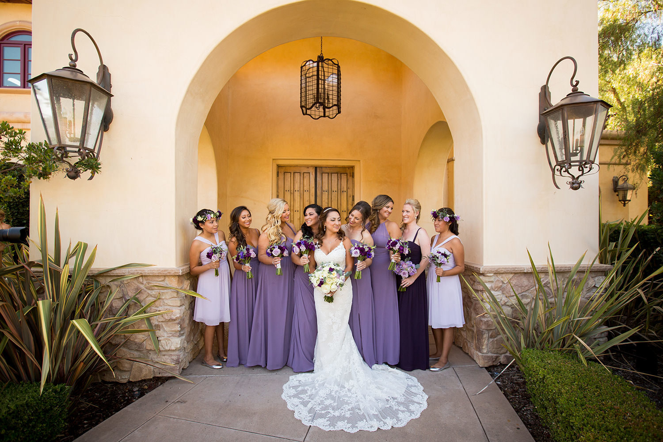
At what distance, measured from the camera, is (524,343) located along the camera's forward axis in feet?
10.5

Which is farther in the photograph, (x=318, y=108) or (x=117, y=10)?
(x=318, y=108)

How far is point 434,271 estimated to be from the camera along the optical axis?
3941 mm

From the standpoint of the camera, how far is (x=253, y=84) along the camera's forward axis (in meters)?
7.85

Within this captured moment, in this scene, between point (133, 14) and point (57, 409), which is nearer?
point (57, 409)

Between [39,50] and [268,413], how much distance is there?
4.33 metres

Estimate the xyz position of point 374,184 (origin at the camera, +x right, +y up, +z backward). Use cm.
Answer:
(100, 86, -791)

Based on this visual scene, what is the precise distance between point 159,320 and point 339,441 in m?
2.26

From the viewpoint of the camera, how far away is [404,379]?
3463mm

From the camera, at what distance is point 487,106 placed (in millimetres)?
3877

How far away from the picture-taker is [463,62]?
3855 mm

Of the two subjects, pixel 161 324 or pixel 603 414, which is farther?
pixel 161 324

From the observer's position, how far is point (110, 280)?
3520 millimetres

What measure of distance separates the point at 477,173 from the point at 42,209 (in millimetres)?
4409

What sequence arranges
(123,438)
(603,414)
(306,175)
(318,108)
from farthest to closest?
1. (306,175)
2. (318,108)
3. (123,438)
4. (603,414)

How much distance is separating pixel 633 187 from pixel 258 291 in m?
8.80

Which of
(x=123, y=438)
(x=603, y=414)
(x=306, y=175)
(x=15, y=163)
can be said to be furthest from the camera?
(x=306, y=175)

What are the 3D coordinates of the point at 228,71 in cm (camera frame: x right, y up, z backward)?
(-128, 186, -421)

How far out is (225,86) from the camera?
25.4 feet

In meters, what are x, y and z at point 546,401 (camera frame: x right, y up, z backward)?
(1.63, -1.36, -2.56)

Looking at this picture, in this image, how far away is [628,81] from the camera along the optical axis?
527cm

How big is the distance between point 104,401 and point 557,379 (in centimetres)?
393

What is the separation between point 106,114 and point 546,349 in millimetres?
4885
